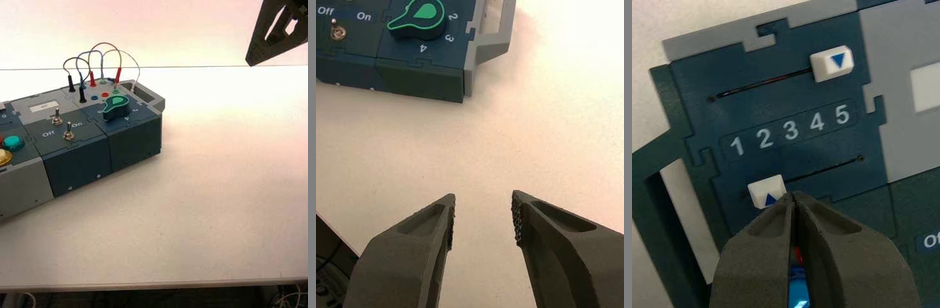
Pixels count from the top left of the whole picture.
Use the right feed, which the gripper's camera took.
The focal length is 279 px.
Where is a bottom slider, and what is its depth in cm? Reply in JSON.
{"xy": [766, 191], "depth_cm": 14.6}
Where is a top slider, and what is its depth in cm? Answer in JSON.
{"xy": [832, 63], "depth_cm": 12.8}
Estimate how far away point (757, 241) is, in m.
0.083
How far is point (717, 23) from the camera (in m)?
0.210
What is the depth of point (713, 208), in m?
0.153
